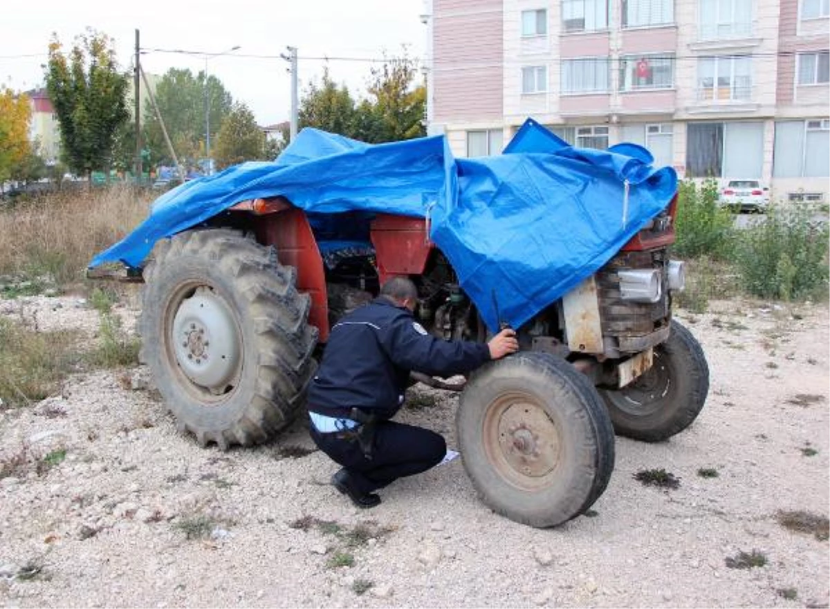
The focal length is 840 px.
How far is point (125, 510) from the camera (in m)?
4.512
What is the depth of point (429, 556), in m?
4.004
